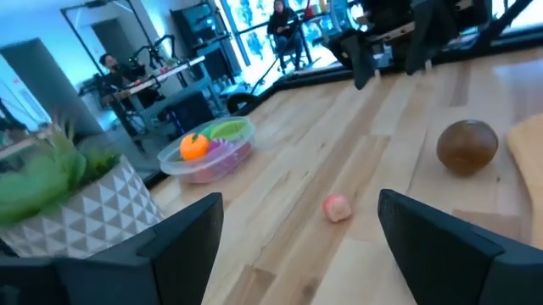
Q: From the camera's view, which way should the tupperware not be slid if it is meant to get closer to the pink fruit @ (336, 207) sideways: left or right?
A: left
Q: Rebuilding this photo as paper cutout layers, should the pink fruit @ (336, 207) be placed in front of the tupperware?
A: yes
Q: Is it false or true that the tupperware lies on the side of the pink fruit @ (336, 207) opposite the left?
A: false
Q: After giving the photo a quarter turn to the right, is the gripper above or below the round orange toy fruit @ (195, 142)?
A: below
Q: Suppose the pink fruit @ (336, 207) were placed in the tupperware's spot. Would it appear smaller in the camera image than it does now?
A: yes
